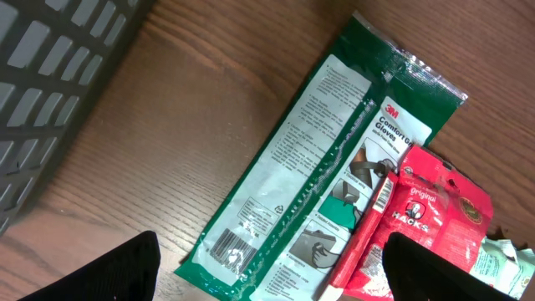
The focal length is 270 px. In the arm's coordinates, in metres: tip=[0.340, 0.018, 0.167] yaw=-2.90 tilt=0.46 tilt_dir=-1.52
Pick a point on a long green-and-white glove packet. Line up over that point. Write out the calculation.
Long green-and-white glove packet: pixel (326, 159)
Going straight down, the gripper lands at: (251, 184)
Error right in the image ≈ 0.071 m
Error up in the image ≈ 0.025 m
Image right, in the arm's axes = (cos(yaw), sin(yaw)) = (cos(-2.90), sin(-2.90)) = (-0.971, -0.239)
Image up, in the arm's axes = (-sin(yaw), cos(yaw)) = (0.239, -0.971)
Move = error right · image right + error up · image up = 0.071 · (-0.971, -0.239) + 0.025 · (0.239, -0.971) = (-0.063, -0.041) m
New position = tip + move = (0.340, 0.018) + (-0.063, -0.041) = (0.277, -0.023) m
Distance to move = √((-0.063)² + (-0.041)²) = 0.075 m
Already lined up (within 0.02 m)? 0.075 ≥ 0.02, so no
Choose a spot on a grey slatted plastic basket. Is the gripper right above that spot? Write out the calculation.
Grey slatted plastic basket: pixel (50, 76)
Going straight down, the gripper lands at: (251, 184)
Error right in the image ≈ -0.128 m
Error up in the image ≈ 0.077 m
Image right, in the arm's axes = (cos(yaw), sin(yaw)) = (cos(-2.90), sin(-2.90)) = (-0.971, -0.239)
Image up, in the arm's axes = (-sin(yaw), cos(yaw)) = (0.239, -0.971)
Move = error right · image right + error up · image up = -0.128 · (-0.971, -0.239) + 0.077 · (0.239, -0.971) = (0.143, -0.044) m
New position = tip + move = (0.340, 0.018) + (0.143, -0.044) = (0.483, -0.026) m
Distance to move = √(0.143² + (-0.044)²) = 0.150 m
Lined up (within 0.02 m)? 0.150 ≥ 0.02, so no
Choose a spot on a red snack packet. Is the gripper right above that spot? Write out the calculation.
Red snack packet: pixel (426, 226)
Going straight down, the gripper lands at: (251, 184)
Error right in the image ≈ 0.161 m
Error up in the image ≈ -0.036 m
Image right, in the arm's axes = (cos(yaw), sin(yaw)) = (cos(-2.90), sin(-2.90)) = (-0.971, -0.239)
Image up, in the arm's axes = (-sin(yaw), cos(yaw)) = (0.239, -0.971)
Move = error right · image right + error up · image up = 0.161 · (-0.971, -0.239) + (-0.036) · (0.239, -0.971) = (-0.165, -0.004) m
New position = tip + move = (0.340, 0.018) + (-0.165, -0.004) = (0.175, 0.014) m
Distance to move = √((-0.165)² + (-0.004)²) = 0.165 m
Lined up (within 0.02 m)? 0.165 ≥ 0.02, so no
